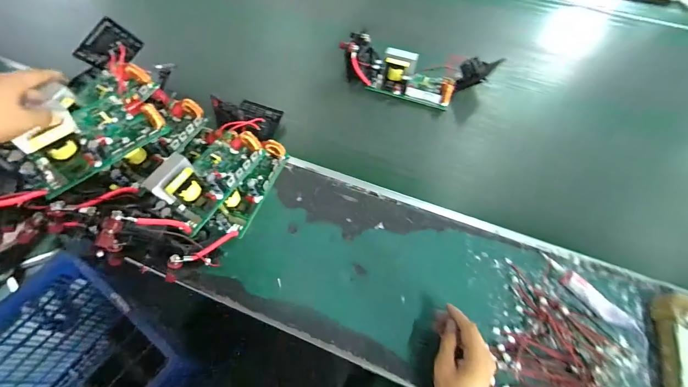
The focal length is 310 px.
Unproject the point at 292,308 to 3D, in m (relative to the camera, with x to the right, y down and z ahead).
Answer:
(-0.081, 0.178, 0.489)

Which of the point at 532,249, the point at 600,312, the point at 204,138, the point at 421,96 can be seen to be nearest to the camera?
the point at 600,312

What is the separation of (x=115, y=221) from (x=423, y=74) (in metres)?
0.676

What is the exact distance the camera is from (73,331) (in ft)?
3.409

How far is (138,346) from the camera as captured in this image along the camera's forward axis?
91.1cm

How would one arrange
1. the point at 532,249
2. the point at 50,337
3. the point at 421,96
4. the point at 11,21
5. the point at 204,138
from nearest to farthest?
the point at 532,249 → the point at 204,138 → the point at 421,96 → the point at 50,337 → the point at 11,21

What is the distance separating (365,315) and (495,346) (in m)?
0.189

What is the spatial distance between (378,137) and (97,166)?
2.075 ft

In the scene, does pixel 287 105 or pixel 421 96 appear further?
pixel 287 105

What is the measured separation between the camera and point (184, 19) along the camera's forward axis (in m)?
1.385

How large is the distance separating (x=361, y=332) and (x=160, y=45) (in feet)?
5.033

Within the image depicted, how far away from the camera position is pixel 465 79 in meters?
0.728

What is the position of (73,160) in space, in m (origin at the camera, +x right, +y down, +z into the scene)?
(-0.388, -0.047, 0.451)

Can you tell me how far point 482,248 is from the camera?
52.5 centimetres

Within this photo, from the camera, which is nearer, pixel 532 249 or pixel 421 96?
pixel 532 249

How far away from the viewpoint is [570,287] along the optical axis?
0.476m

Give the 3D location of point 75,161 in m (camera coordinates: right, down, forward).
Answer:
(-0.387, -0.045, 0.452)

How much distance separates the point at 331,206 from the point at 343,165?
0.453 m

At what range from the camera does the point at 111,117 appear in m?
0.492

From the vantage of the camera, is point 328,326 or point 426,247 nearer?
point 328,326

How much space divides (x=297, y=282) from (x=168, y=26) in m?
1.423

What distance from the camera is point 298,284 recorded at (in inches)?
19.78

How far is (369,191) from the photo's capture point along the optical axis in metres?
0.586
